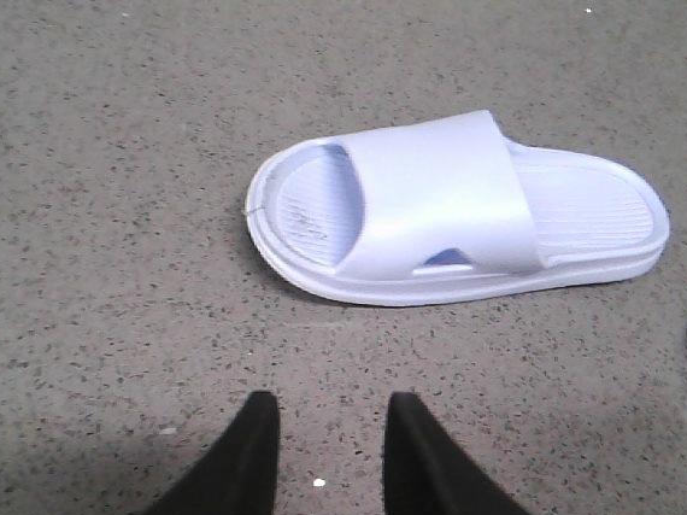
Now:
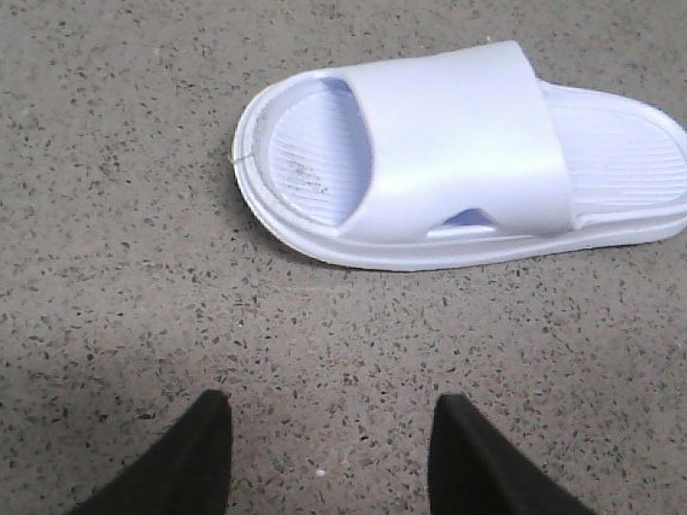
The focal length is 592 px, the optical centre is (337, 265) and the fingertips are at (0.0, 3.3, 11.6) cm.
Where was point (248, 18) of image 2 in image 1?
[262, 98]
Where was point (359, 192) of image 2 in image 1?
[353, 237]
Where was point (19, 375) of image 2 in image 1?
[60, 395]
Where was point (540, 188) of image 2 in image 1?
[509, 230]
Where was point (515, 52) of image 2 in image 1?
[486, 119]
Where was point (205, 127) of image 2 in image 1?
[223, 188]
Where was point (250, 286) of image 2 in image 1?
[258, 320]
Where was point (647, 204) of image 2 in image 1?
[613, 246]
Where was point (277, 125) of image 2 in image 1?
[284, 183]
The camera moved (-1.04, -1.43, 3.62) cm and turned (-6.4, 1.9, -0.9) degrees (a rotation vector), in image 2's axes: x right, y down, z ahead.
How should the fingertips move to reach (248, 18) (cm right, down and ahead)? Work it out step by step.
Same point in image 1: (262, 98)
Lens distortion: small
Without the rotation = (262, 98) rotated by (6.4, -1.9, 0.9) degrees = (242, 22)
Shift in x = 242 - 248 = -6 px, too small to triangulate
Depth ≈ 29.6 cm
Right of the camera ≈ -4.4 cm
Down from the camera ≈ -12.2 cm
From the fingertips = (right, down, depth) - fingertips = (-4.4, -12.2, 29.6) - (0.0, 3.3, 11.6) = (-4.4, -15.5, 18.0) cm
Would the fingertips close on that exact spot? no
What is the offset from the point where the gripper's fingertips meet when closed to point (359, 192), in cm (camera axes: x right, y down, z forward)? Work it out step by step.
Same point in image 1: (353, 237)
Lens distortion: small
Without the rotation = (353, 237) rotated by (6.4, -1.9, 0.9) degrees = (334, 170)
Shift in x = 334 - 359 = -25 px
Pixels from centre = 334 - 337 = -3 px
Depth = (focal length · move right - pixels from centre · move ahead) / shift = (592 · (-1.04) - (-3) · 3.62) / (-25) = (-615.68 - (-10.86)) / (-25) = -604.82 / (-25) = 24.2 cm
Right of the camera = (x - centre x) · depth / focal length = (359 - 337) · 24.2 / 592 = 0.9 cm
Down from the camera = (y - centre y) · depth / focal length = (192 - 265) · 24.2 / 592 = -3.0 cm
From the fingertips = (right, down, depth) - fingertips = (0.9, -3.0, 24.2) - (0.0, 3.3, 11.6) = (0.9, -6.3, 12.6) cm
Would the fingertips close on that exact spot? no
